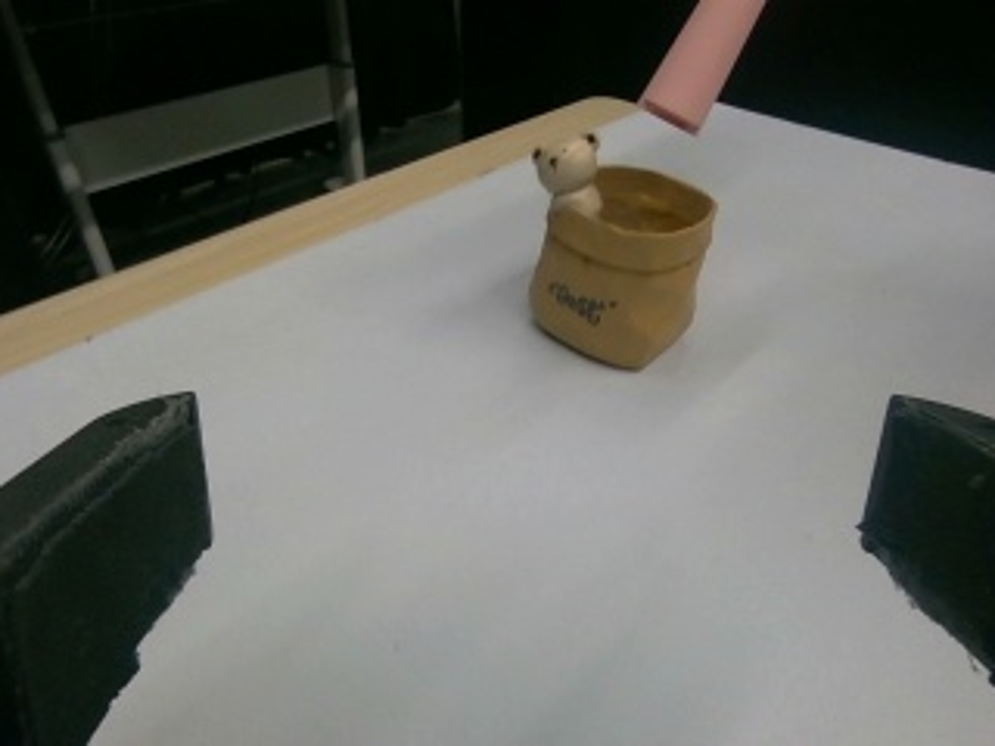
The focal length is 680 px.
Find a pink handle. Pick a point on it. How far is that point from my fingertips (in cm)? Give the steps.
Where the fingertips would meet: at (533, 417), depth ≈ 11.4 cm
Pink handle: at (691, 73), depth ≈ 28.4 cm
Forward = object depth - fingertip depth = 28.4 - 11.4 = 17.0 cm
Right of the fingertips ≈ 8.2 cm
Down from the fingertips ≈ -13.4 cm
Straight-line distance = sqrt(forward^2 + right^2 + down^2) = sqrt(17.0^2 + 8.2^2 + (-13.4)^2) = 23.1 cm
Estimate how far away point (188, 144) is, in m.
1.680
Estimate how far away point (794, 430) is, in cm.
31.2
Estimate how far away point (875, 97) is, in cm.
65.9
